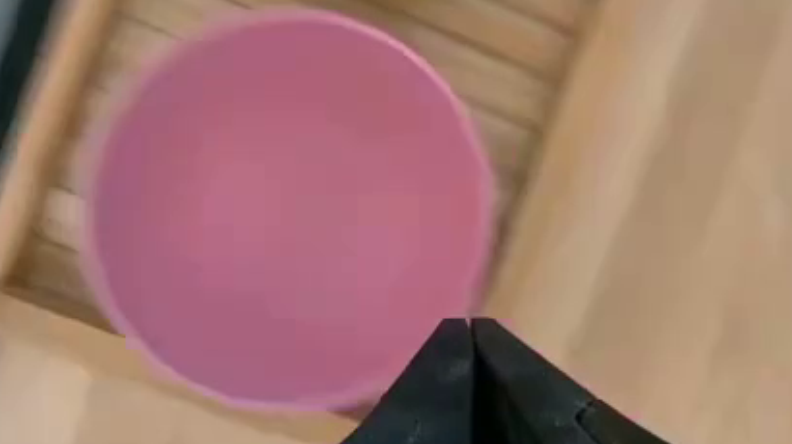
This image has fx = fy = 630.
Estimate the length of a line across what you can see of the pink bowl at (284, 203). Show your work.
Physical size ~ 15.1 cm
Edge pixels: (146, 350), (430, 66)
Size in the image = sqrt((430 - 146)**2 + (350 - 66)**2) = 402 px
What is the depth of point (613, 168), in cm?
33.8
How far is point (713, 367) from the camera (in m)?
0.351
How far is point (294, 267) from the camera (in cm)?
27.0
